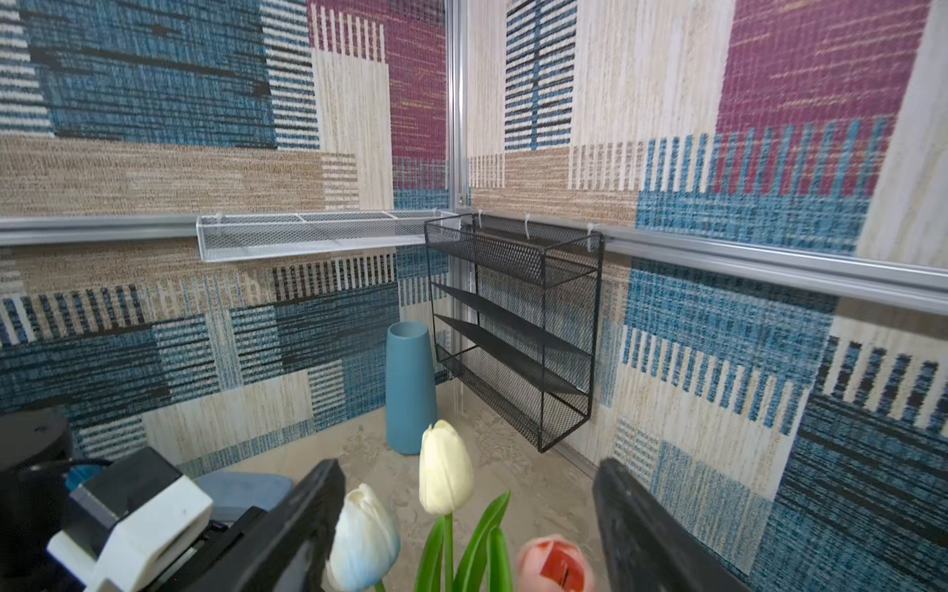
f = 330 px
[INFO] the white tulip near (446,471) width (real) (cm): 3
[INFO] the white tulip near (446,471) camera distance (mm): 190
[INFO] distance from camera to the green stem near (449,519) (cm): 20
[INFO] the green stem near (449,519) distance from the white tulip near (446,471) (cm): 4
